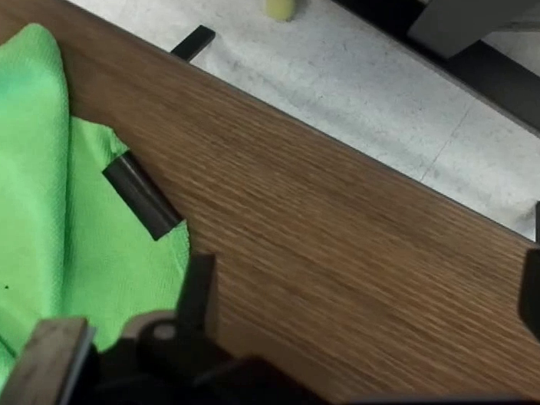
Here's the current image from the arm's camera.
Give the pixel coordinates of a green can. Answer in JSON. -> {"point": null}
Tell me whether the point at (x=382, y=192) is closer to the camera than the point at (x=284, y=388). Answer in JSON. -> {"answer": false}
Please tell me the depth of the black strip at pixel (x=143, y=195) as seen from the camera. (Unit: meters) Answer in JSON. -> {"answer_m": 0.304}
